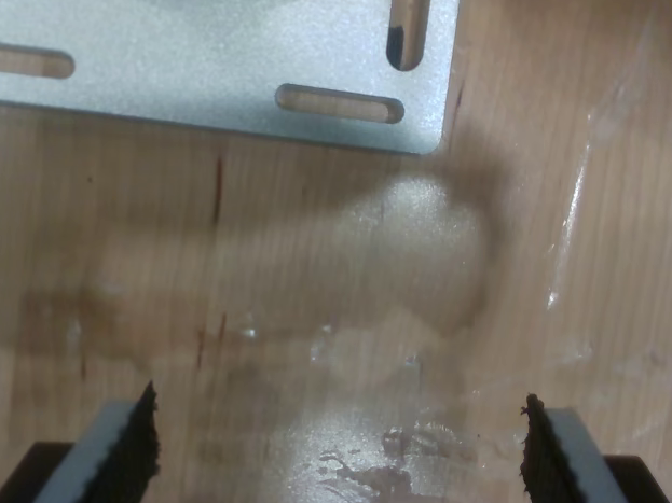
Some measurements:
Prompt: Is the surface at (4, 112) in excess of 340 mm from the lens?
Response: no

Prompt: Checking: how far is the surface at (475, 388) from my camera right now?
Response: 175 mm

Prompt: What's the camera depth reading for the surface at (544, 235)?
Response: 172 mm

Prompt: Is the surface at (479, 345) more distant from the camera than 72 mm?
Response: yes

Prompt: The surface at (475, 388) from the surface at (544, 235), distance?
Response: 44 mm

